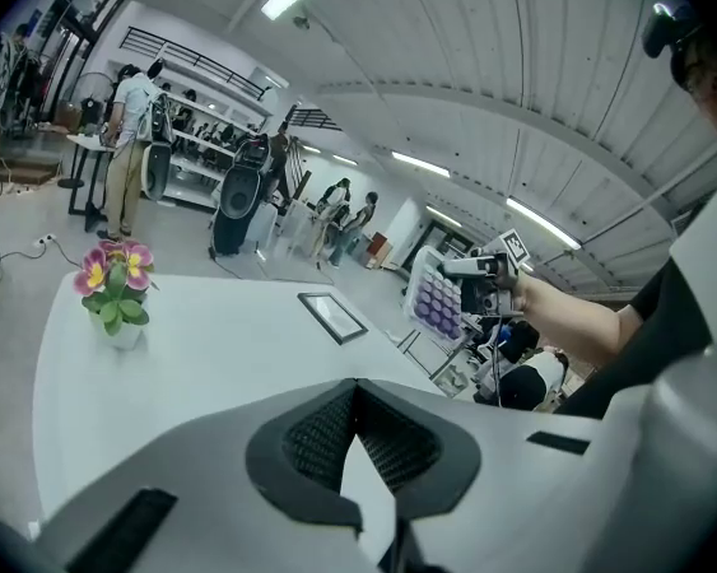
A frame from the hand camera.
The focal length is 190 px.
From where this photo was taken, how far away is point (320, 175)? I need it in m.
4.732

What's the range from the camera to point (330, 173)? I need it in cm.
466.9

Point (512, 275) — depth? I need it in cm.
29.2

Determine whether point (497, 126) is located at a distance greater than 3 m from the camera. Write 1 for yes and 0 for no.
0

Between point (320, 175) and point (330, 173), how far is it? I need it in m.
0.298

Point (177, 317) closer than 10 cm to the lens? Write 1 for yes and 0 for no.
0

